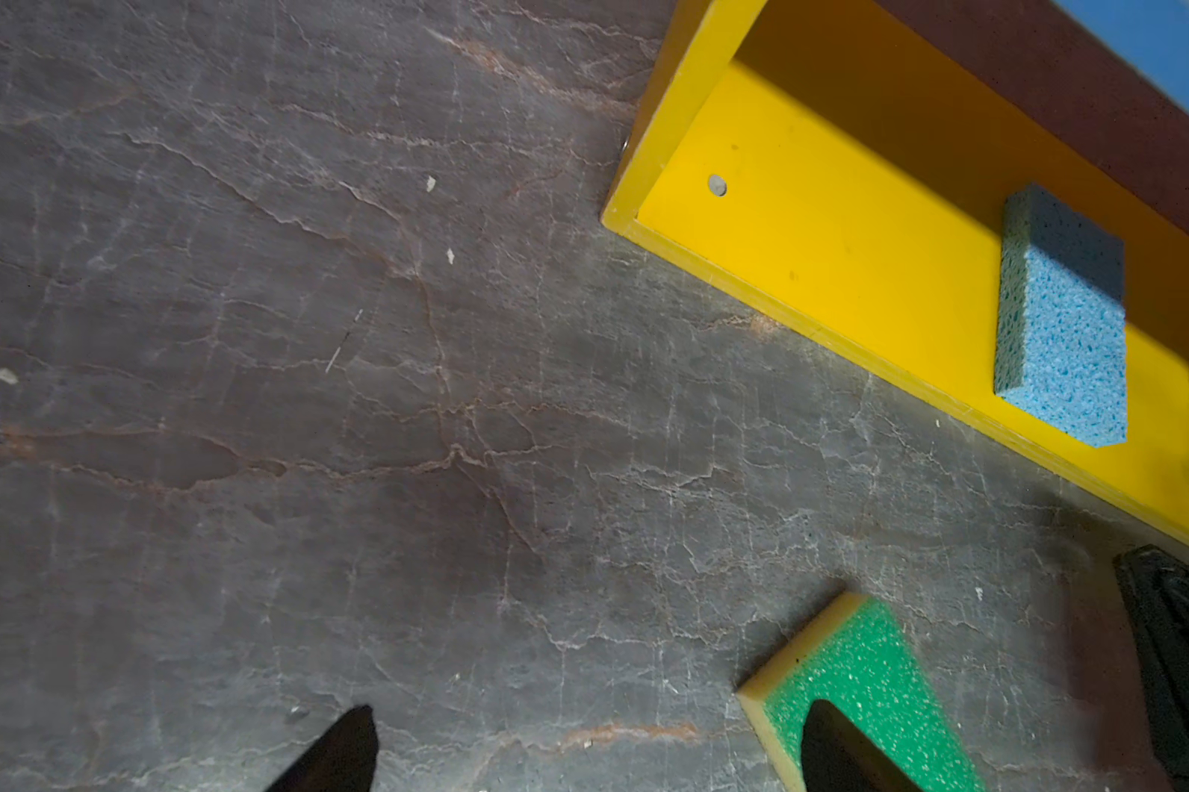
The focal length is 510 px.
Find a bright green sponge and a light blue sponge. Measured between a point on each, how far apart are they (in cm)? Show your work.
Bright green sponge: pixel (880, 692), depth ≈ 19.6 cm
Light blue sponge: pixel (1059, 326), depth ≈ 26.0 cm
Offset in the image plane ≈ 19.6 cm
Depth offset = 26.0 − 19.6 = 6.4 cm
Distance = √(offset in the image plane² + depth offset²) = √(19.6² + 6.4²) = 20.6 cm
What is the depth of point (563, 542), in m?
0.19
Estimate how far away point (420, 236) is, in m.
0.19
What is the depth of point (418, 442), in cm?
18.0
